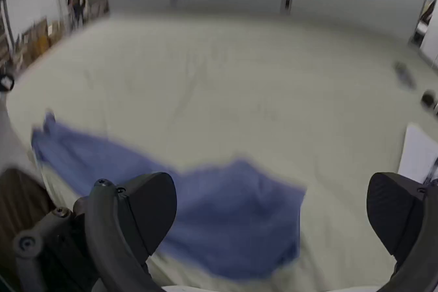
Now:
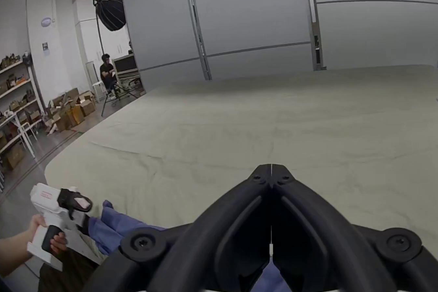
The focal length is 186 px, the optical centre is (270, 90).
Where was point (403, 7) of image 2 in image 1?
out of view
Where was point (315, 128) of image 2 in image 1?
[253, 57]
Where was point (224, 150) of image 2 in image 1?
[162, 65]
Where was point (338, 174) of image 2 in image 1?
[259, 101]
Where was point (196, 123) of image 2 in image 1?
[145, 41]
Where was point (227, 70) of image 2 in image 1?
out of view
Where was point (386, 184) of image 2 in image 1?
[306, 121]
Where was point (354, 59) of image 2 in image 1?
[324, 12]
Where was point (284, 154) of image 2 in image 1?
[214, 74]
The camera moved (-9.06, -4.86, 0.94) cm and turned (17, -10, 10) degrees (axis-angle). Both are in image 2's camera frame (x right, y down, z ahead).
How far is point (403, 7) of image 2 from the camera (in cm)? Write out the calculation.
In image 1: out of view, so can't triangulate
Depth by eye ≈ 117.6 cm
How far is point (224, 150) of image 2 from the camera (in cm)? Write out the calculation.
In image 1: (162, 65)
Lens distortion: too large to triangulate
Depth by eye ≈ 51.6 cm
